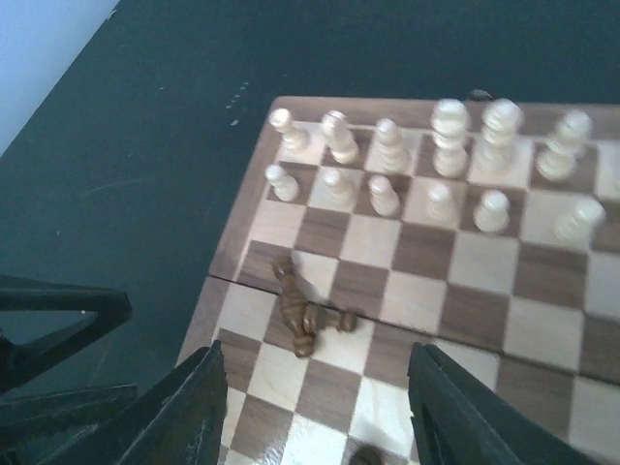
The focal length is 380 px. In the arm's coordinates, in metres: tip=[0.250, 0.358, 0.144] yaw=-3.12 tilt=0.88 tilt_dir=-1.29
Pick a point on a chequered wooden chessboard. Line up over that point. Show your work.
Chequered wooden chessboard: pixel (300, 412)
Where the gripper would land: (381, 377)
Gap right in the image ≈ -0.044 m
Gap up in the image ≈ -0.017 m
Image right, in the arm's axes = (cos(yaw), sin(yaw)) = (cos(-3.12), sin(-3.12)) = (-1.000, -0.022)
Image up, in the arm's axes = (-sin(yaw), cos(yaw)) = (0.022, -1.000)
Move = gap right * image right + gap up * image up = -0.044 * (-1.000, -0.022) + (-0.017) * (0.022, -1.000) = (0.044, 0.018) m
New position = tip + move = (0.250, 0.358) + (0.044, 0.018) = (0.294, 0.376) m
Distance to move = sqrt(0.044^2 + 0.018^2) = 0.048 m
Lined up already (within 0.02 m)? 0.048 >= 0.02, so no
